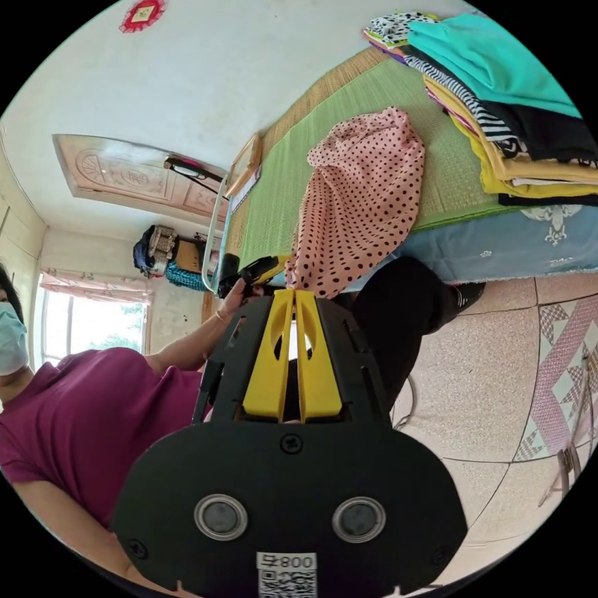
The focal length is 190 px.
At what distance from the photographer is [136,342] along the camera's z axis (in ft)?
8.084

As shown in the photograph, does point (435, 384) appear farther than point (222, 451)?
Yes

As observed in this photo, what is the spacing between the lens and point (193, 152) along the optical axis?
102.8cm

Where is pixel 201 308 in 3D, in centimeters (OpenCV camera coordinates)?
(-171.2, 17.6, 310.4)

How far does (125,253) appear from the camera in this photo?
2287 millimetres

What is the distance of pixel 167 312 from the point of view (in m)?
2.731

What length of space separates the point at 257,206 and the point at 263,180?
0.478ft

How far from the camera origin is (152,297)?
2.545 metres

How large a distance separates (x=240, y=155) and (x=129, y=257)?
8.813ft

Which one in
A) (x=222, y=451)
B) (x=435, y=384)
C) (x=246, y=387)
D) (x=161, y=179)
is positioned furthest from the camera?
(x=161, y=179)

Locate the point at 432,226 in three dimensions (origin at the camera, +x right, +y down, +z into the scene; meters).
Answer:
(0.224, -0.119, 0.260)

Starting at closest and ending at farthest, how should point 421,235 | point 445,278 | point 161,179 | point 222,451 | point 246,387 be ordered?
point 222,451, point 246,387, point 421,235, point 445,278, point 161,179

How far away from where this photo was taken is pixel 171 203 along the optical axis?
173.9 cm

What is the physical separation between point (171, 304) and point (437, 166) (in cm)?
349.6

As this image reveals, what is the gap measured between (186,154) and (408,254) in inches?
64.21

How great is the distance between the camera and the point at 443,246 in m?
0.277

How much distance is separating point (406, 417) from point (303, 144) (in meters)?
1.224

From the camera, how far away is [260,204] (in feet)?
2.644

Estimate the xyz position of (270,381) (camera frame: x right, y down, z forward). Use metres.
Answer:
(-0.011, 0.031, 0.068)

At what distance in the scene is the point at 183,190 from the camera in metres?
1.528

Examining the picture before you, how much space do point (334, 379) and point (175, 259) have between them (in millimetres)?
2767

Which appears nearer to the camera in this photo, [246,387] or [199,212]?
[246,387]
